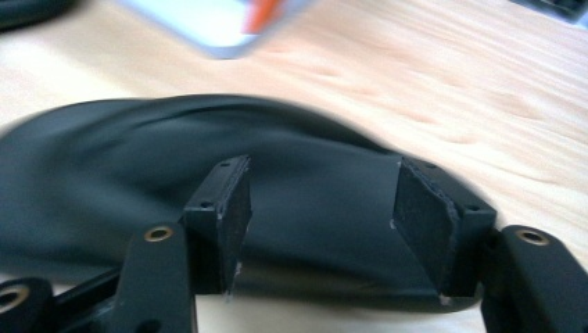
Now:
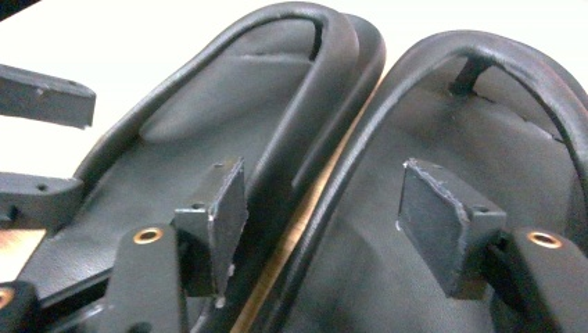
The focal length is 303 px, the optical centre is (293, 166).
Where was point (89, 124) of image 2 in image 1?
out of view
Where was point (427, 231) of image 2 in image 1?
on the gripper
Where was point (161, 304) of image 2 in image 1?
on the gripper
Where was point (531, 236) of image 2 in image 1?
on the gripper
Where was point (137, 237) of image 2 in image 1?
on the gripper
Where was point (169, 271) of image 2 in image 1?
on the gripper
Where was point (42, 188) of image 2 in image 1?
out of view
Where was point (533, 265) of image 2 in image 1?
on the gripper
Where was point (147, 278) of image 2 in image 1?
on the gripper
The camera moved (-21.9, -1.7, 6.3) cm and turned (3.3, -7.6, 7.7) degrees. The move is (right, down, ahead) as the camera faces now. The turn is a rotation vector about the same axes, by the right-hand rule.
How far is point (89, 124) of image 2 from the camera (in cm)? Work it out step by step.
Match in image 1: out of view, so can't triangulate
Depth by eye ~ 15.4 cm
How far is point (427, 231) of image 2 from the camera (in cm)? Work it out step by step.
Match in image 1: it moves with the camera, so can't triangulate
Depth by eye ~ 8.3 cm
